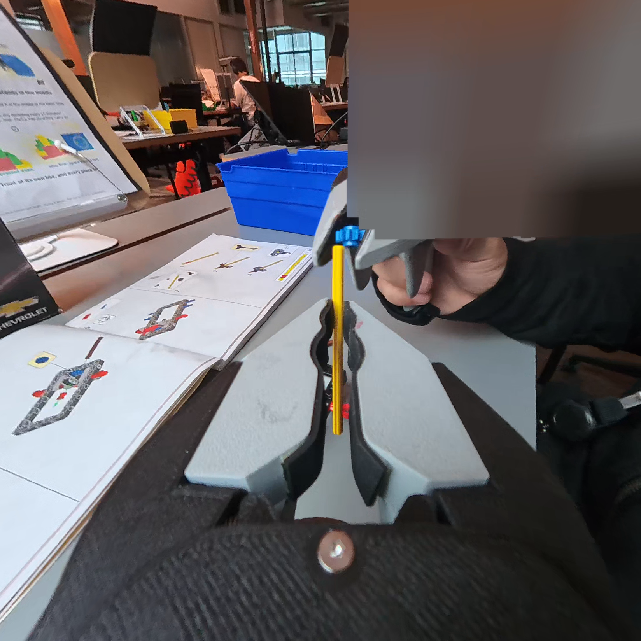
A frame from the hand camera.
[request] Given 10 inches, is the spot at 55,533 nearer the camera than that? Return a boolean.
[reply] true
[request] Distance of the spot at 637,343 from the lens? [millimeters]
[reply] 269
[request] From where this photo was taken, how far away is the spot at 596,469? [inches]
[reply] 7.8
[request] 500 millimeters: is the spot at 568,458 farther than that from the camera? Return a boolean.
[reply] false
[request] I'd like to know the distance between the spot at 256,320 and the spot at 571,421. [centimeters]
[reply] 28.5
